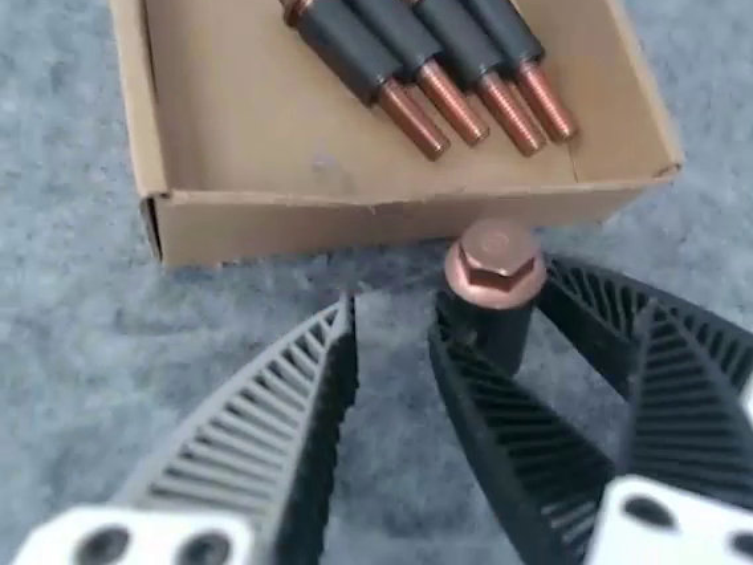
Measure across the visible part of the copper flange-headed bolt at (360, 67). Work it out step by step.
Actual span: about 1.8 cm
Edges: (345, 83), (383, 46)
Span in the image = sqrt((383 - 345)^2 + (83 - 46)^2) = 53 px
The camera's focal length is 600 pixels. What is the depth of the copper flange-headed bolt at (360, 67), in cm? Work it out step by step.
Distance from the camera = focal length * actual span / span in the image = 600 * 1.8 / 53 = 20.4 cm
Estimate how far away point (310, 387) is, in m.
0.100
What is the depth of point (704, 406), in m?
0.096
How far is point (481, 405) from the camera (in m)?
0.120
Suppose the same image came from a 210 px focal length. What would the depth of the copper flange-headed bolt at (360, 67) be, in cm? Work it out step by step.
Distance from the camera = focal length * actual span / span in the image = 210 * 1.8 / 53 = 7.1 cm
